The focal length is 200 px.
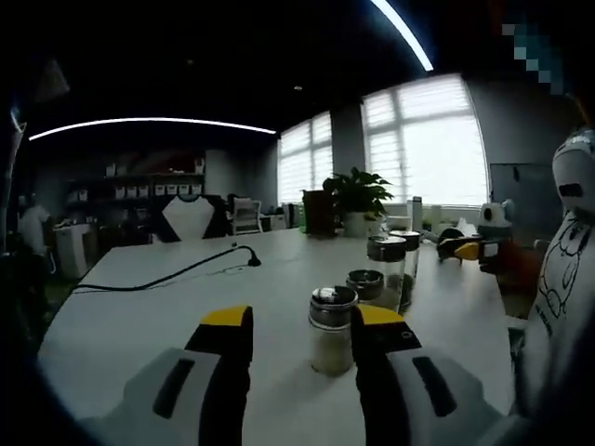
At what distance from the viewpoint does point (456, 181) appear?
1.77 meters

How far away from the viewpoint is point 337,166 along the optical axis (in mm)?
3147

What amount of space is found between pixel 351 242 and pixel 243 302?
0.67 metres

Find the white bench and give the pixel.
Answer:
(139,307)

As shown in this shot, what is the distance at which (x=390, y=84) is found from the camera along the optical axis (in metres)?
2.19

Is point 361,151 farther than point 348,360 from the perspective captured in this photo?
Yes

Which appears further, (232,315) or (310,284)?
(310,284)

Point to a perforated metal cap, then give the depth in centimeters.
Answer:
(332,299), 16.2 centimeters

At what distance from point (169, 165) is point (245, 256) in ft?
15.77

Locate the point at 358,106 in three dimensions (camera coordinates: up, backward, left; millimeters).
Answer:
(1844, -2672, -869)

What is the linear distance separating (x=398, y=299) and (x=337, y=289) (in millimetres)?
120

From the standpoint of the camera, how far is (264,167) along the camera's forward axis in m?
5.00

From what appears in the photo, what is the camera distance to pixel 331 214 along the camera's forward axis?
1.08 m

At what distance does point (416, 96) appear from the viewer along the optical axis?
1962 mm

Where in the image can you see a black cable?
(167,276)

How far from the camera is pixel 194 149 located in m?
4.35

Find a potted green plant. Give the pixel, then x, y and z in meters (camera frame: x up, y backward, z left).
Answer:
(356, 198), at (0.121, -1.006, -0.276)

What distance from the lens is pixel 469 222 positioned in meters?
1.61

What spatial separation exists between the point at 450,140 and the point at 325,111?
7.593ft

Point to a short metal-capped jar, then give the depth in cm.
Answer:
(364, 284), 19.5 cm

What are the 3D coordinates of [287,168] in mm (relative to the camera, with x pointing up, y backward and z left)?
(1177, -4270, 369)

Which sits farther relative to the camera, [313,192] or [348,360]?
[313,192]
